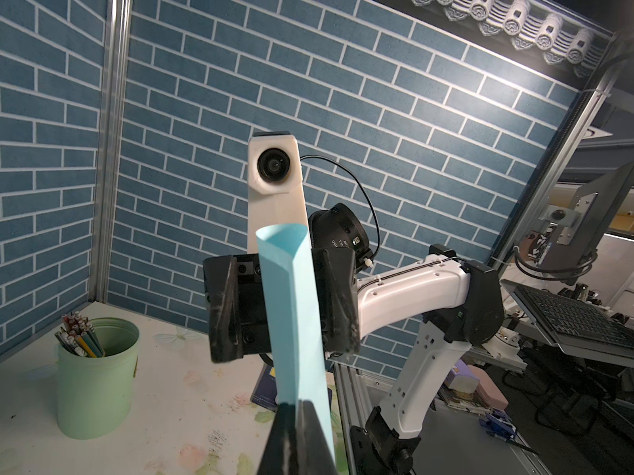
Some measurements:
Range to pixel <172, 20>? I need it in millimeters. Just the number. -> 571
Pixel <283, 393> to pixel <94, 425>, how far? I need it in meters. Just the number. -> 0.519
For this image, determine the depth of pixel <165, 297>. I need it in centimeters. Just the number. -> 72.6
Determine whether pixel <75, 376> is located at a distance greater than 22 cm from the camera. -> Yes
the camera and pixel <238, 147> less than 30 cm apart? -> No
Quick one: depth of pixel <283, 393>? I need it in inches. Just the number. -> 3.4
